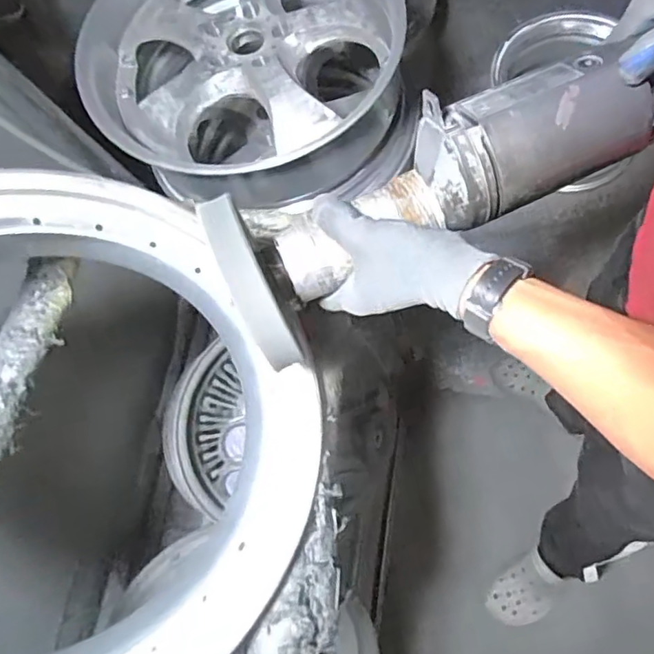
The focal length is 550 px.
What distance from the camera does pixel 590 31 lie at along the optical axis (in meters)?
1.14

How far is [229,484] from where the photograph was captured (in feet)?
2.98

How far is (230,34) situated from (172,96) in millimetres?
135

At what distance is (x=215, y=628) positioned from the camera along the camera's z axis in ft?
1.64

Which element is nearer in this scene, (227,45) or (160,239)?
(160,239)

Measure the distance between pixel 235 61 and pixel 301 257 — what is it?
52.4cm

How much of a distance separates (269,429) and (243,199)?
0.42 m

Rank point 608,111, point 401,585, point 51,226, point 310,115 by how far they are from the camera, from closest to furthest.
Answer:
point 608,111, point 51,226, point 310,115, point 401,585

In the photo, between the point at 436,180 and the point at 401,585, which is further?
the point at 401,585

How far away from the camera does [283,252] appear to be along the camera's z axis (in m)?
0.44

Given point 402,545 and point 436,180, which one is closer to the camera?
point 436,180

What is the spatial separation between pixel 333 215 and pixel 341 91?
923 mm

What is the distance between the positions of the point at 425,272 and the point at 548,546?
802mm

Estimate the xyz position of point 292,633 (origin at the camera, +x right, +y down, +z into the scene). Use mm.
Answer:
(-22, 253, 514)

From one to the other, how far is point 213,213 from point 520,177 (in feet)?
0.81

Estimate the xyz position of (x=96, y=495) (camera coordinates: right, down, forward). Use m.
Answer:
(-0.413, 0.299, 1.166)

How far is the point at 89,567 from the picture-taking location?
3.794 feet

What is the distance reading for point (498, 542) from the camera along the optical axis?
1.13 m

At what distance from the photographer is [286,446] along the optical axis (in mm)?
555

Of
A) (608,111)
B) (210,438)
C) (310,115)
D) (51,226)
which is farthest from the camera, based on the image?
(210,438)

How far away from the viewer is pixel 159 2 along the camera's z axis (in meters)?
0.85

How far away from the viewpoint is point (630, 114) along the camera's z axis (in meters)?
0.41

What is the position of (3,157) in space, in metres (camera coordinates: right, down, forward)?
(-0.418, -0.233, 0.787)
